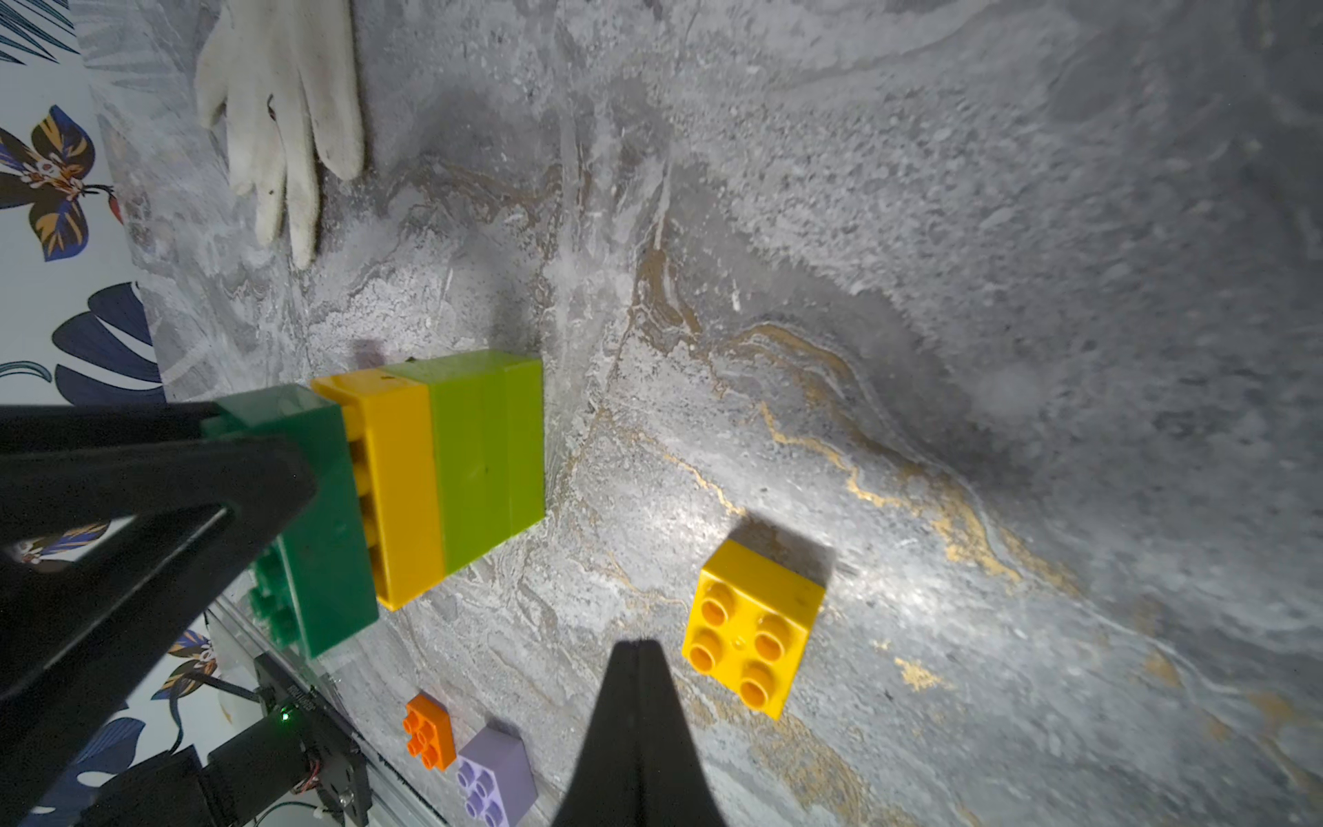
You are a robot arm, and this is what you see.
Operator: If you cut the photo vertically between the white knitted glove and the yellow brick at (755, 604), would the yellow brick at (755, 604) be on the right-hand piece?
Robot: yes
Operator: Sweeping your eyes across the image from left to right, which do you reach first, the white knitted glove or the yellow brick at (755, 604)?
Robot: the white knitted glove
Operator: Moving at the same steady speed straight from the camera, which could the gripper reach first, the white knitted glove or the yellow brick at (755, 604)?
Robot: the yellow brick
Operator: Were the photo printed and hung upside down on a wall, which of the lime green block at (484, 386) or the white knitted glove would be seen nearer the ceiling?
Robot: the lime green block
